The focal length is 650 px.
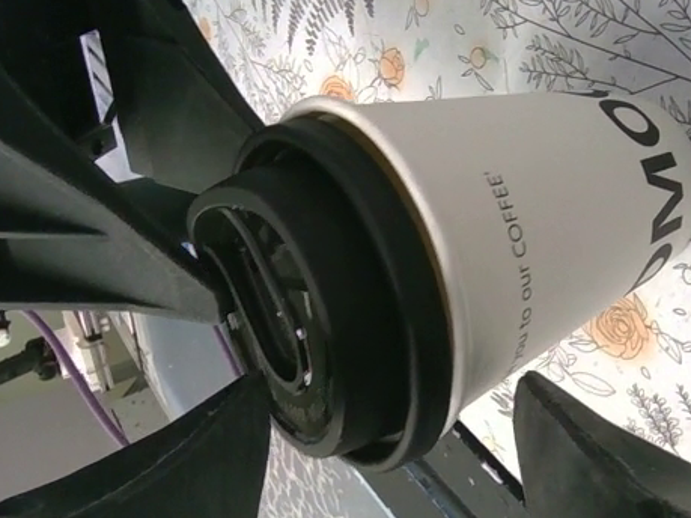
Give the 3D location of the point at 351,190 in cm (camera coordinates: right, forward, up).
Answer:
(0.1, 13.1, 1.3)

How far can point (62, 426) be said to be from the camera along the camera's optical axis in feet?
5.18

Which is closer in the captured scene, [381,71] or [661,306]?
[661,306]

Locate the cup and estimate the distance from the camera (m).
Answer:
(571,210), 0.150 m

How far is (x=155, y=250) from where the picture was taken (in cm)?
17.0

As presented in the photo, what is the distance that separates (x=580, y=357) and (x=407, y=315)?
152 mm

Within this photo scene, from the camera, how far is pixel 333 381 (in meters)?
0.13

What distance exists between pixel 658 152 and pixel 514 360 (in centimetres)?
7.9

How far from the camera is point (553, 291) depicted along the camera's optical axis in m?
0.15

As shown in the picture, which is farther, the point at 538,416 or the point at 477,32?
the point at 477,32

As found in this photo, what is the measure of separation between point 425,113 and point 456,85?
13.1 cm

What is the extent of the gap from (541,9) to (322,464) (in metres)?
0.40

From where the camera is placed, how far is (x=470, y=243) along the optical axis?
130 mm

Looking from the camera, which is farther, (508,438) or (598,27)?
(508,438)

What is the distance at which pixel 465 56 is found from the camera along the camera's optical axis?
0.858ft

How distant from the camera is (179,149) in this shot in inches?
8.86

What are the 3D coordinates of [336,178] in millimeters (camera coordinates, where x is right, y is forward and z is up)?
(-2, 135, 16)

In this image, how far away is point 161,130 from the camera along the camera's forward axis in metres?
0.22
